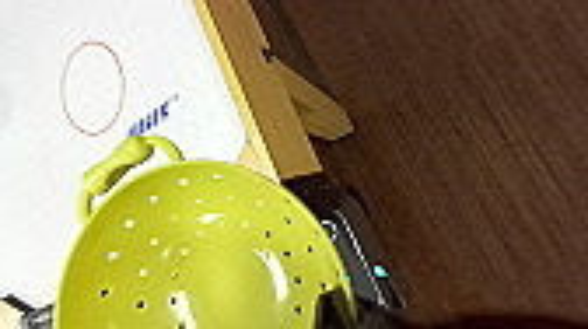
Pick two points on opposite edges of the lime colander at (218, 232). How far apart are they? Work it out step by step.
Actual size: about 11.4 cm
Endpoints: (82, 232), (323, 232)
Size in pixels = 323 - 82 = 241 px
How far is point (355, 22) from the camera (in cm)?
99.9
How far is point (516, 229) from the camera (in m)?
0.867
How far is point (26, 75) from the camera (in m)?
0.457
